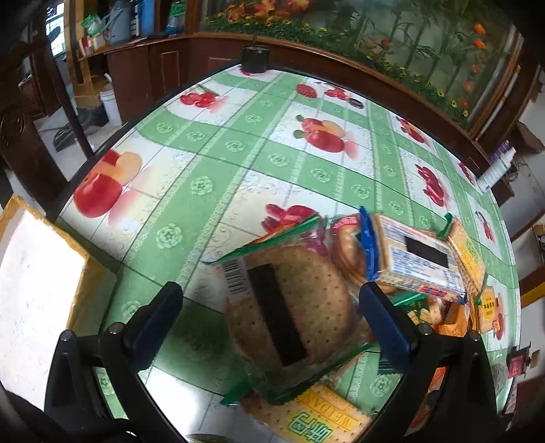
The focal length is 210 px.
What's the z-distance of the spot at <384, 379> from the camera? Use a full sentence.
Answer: Judging by eye, the spot at <384, 379> is 11.7 cm from the camera.
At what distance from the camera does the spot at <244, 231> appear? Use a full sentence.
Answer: In camera coordinates, the spot at <244, 231> has a depth of 16.7 cm.
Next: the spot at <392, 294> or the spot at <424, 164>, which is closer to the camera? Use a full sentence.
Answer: In this photo, of the spot at <392, 294> and the spot at <424, 164>, the one closer to the camera is the spot at <392, 294>.
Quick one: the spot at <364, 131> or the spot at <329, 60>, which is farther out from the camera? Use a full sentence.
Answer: Of the spot at <329, 60> and the spot at <364, 131>, the one farther from the camera is the spot at <329, 60>.
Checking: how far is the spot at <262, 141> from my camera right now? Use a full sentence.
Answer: The camera is separated from the spot at <262, 141> by 22.9 cm.
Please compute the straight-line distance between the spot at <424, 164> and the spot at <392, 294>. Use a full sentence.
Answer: The spot at <424, 164> and the spot at <392, 294> sit about 29.8 cm from each other.
